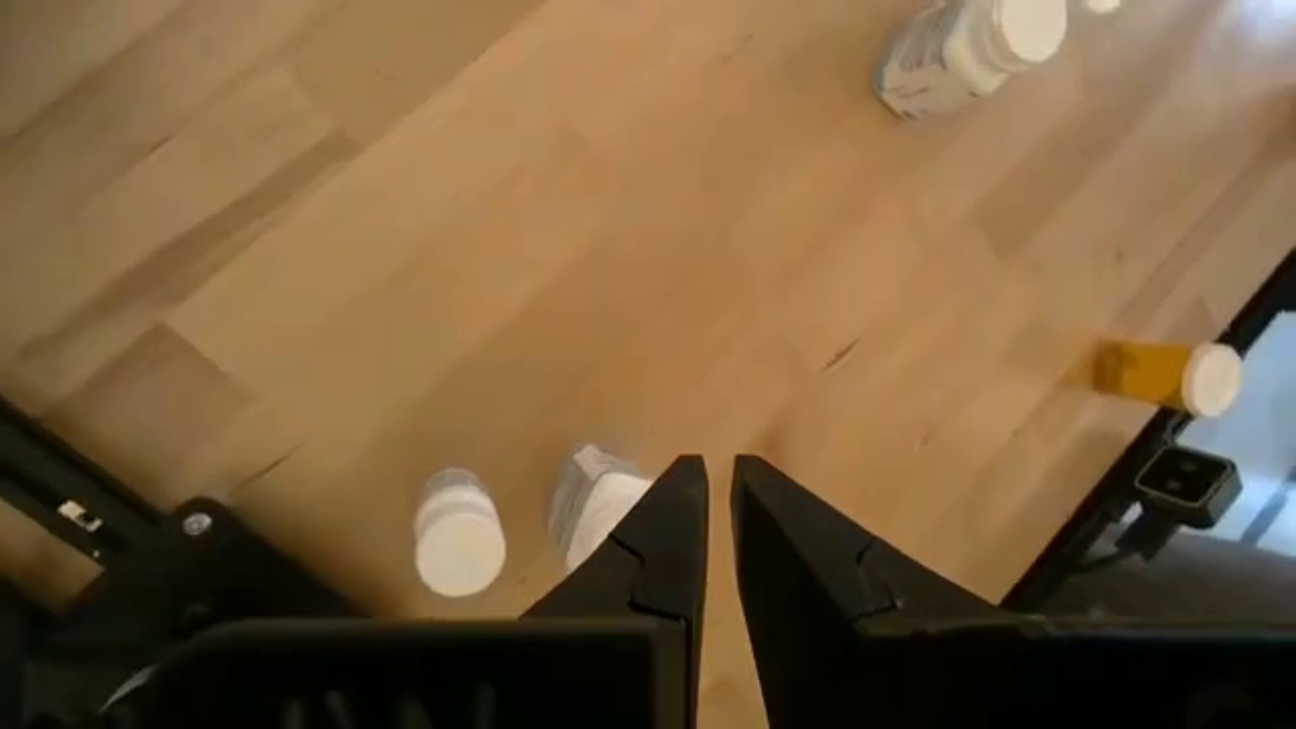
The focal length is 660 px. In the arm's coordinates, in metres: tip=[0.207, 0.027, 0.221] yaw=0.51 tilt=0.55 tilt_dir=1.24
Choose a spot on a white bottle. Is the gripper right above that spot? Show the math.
White bottle: pixel (975, 41)
Where the gripper would land: (483, 413)
Gap right in the picture ≈ 0.211 m
Gap up in the picture ≈ 0.176 m
Picture right, in the arm's axes = (cos(yaw), sin(yaw)) = (cos(0.51), sin(0.51)) = (0.873, 0.488)
Picture up, in the arm's axes = (-sin(yaw), cos(yaw)) = (-0.488, 0.873)
Move = gap right * picture right + gap up * picture up = 0.211 * (0.873, 0.488) + 0.176 * (-0.488, 0.873) = (0.098, 0.257) m
Goal = tip + move = (0.207, 0.027) + (0.098, 0.257) = (0.305, 0.284) m
Distance to move = sqrt(0.098^2 + 0.257^2) = 0.275 m
Lined up (within 0.02 m)? 0.275 >= 0.02, so no
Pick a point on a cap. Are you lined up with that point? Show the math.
Cap: pixel (1211, 373)
Where the gripper would land: (483, 413)
Gap right in the picture ≈ 0.429 m
Gap up in the picture ≈ 0.019 m
Picture right, in the arm's axes = (cos(yaw), sin(yaw)) = (cos(0.51), sin(0.51)) = (0.873, 0.488)
Picture up, in the arm's axes = (-sin(yaw), cos(yaw)) = (-0.488, 0.873)
Move = gap right * picture right + gap up * picture up = 0.429 * (0.873, 0.488) + 0.019 * (-0.488, 0.873) = (0.365, 0.226) m
Goal = tip + move = (0.207, 0.027) + (0.365, 0.226) = (0.572, 0.253) m
Distance to move = sqrt(0.365^2 + 0.226^2) = 0.429 m
Lined up (within 0.02 m)? 0.429 >= 0.02, so no
